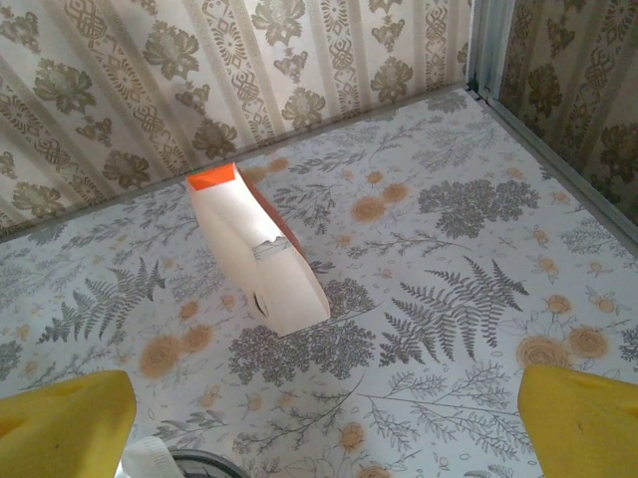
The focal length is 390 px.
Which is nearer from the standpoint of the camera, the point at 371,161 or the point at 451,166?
the point at 451,166

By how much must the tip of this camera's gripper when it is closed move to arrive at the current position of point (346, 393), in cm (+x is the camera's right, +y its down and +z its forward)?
(2.1, 10.2, 25.1)

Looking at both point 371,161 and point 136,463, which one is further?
point 371,161

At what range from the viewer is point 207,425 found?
0.35 metres

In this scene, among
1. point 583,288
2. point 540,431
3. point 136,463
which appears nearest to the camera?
point 540,431

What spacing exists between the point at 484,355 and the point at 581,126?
1.048 ft

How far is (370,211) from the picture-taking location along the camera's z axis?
469 mm

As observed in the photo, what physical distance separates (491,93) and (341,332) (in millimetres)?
463

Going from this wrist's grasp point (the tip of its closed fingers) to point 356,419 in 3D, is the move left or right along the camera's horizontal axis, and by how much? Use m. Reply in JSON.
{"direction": "right", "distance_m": 0.028}

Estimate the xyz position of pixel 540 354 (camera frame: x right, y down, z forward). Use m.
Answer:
(0.189, 0.099, 0.332)

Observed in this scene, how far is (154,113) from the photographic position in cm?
53.3

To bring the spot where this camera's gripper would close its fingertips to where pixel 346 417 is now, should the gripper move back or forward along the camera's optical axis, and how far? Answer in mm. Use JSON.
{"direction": "forward", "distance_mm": 239}

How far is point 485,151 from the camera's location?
0.49m

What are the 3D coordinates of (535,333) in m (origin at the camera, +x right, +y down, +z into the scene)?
(0.191, 0.084, 0.344)

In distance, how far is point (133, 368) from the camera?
0.40m

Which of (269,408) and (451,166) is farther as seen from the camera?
(451,166)

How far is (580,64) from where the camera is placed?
43.6 centimetres

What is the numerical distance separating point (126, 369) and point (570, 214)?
19.54 inches

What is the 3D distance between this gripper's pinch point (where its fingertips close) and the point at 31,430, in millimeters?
58

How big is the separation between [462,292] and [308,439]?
0.20 meters

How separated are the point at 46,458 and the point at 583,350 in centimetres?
38.1

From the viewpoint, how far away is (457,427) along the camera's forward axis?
31.0 cm

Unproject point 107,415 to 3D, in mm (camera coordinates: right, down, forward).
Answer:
(-46, 38, 83)

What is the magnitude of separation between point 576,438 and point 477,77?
625mm

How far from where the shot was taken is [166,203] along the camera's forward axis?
552 millimetres

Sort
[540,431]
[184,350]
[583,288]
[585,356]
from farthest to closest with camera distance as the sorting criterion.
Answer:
[184,350]
[583,288]
[585,356]
[540,431]

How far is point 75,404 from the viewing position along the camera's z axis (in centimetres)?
7.4
